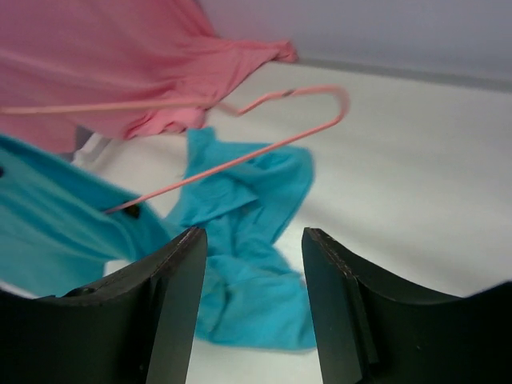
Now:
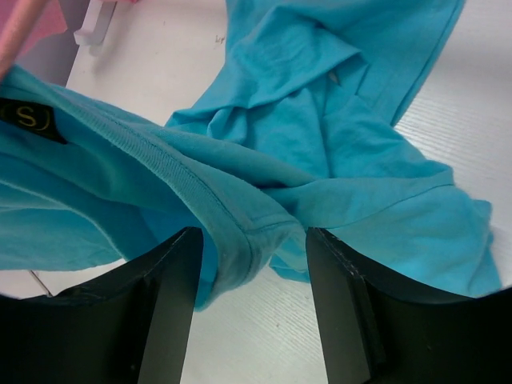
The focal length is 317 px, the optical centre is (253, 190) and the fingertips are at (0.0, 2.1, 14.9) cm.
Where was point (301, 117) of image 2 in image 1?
[220, 232]
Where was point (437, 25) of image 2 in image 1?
[299, 191]
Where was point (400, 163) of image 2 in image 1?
[273, 266]
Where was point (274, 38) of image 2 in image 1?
[211, 184]
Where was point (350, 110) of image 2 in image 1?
[248, 231]
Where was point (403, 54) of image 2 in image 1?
[281, 204]
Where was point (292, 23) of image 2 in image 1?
[223, 177]
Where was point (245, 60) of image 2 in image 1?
[191, 194]
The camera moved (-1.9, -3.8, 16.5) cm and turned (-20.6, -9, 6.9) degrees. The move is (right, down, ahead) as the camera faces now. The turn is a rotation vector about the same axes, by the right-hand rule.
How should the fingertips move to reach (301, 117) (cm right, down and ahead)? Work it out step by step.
Match in image 1: (220, 232)
Lens distortion: small
With the camera's turn undone = (220, 232) rotated by (20.6, 9, -6.9) degrees = (269, 117)
Disparity in x = 269 − 301 = -32 px
Pixels from centre = 269 − 253 = 16 px
Depth = (focal length × move right − pixels from centre × move ahead) ÷ disparity = (317 × (-1.9) − 16 × 16.5) ÷ (-32) = (-602.3 − 264) ÷ (-32) = -866.3 ÷ (-32) = 27.1 cm
Right of the camera = (x − centre x) × depth ÷ focal length = (301 − 253) × 27.1 ÷ 317 = 4.1 cm
Down from the camera = (y − centre y) × depth ÷ focal length = (117 − 190) × 27.1 ÷ 317 = -6.2 cm
Offset = (right, down, depth) − fingertips = (4.1, -6.2, 27.1) − (0.0, 2.1, 14.9) = (4.1, -8.3, 12.2) cm
Would the fingertips close on that exact spot? no
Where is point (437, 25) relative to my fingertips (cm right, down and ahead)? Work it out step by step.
Match in image 1: (299, 191)
Lens distortion: small
With the camera's turn undone = (299, 191) rotated by (20.6, 9, -6.9) degrees = (350, 60)
Disparity in x = 350 − 437 = -87 px
Pixels from centre = 350 − 253 = 97 px
Depth = (focal length × move right − pixels from centre × move ahead) ÷ disparity = (317 × (-1.9) − 97 × 16.5) ÷ (-87) = (-602.3 − 1600.5) ÷ (-87) = -2202.8 ÷ (-87) = 25.3 cm
Right of the camera ≈ 15.0 cm
Down from the camera ≈ -13.4 cm
Offset = (right, down, depth) − fingertips = (15.0, -13.4, 25.3) − (0.0, 2.1, 14.9) = (15.0, -15.5, 10.4) cm
Would the fingertips close on that exact spot? no
